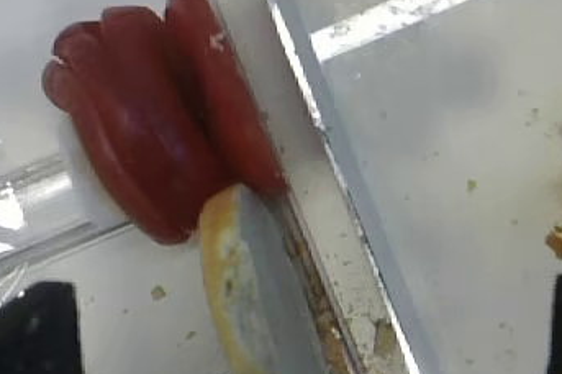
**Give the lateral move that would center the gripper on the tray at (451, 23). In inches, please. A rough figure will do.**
right: 2 inches

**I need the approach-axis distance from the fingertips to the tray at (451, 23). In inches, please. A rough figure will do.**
8 inches

